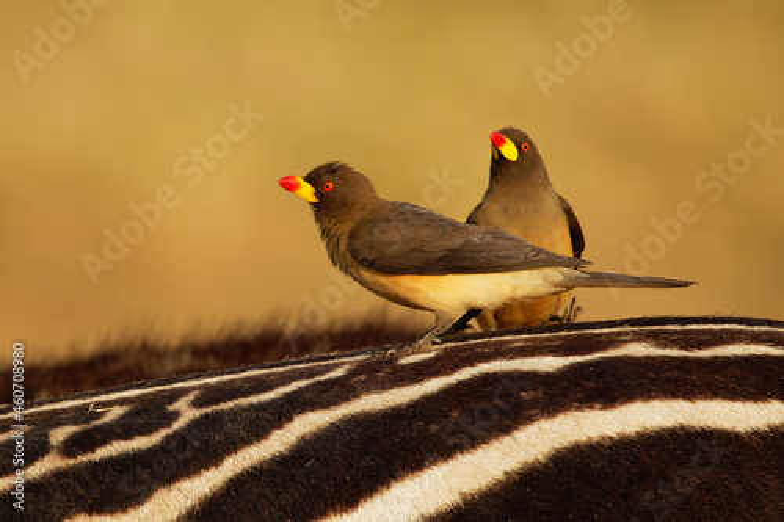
At what distance from the camera does the perched bird at <436, 251> appear? Roughly is fine.
24 inches
What distance is the surface at <613, 422> from the camera at? Roughly is fine.
19 inches
How far is the surface at <424, 406> from where the picture was taken? Roughly is fine.
20 inches
From the camera's point of view, which is nearer: the surface at <529, 428> or the surface at <548, 234>?
The surface at <529, 428>
